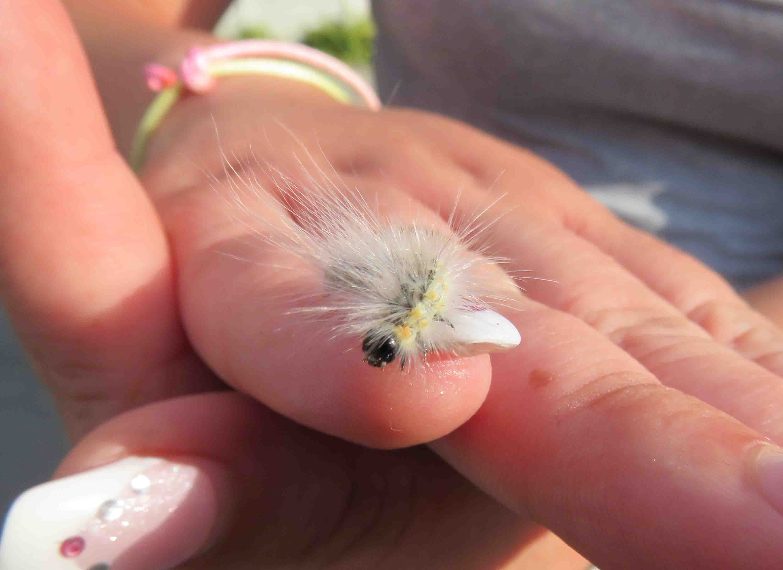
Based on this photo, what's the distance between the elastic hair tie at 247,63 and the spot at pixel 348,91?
Looks like 2.8 cm.
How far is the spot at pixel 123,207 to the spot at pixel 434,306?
Around 5.7 cm, point to point.
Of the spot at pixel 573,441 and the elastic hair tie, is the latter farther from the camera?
Yes
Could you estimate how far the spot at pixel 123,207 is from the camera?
Close to 13.4 cm.
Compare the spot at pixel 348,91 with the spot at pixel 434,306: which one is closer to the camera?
Closer: the spot at pixel 434,306
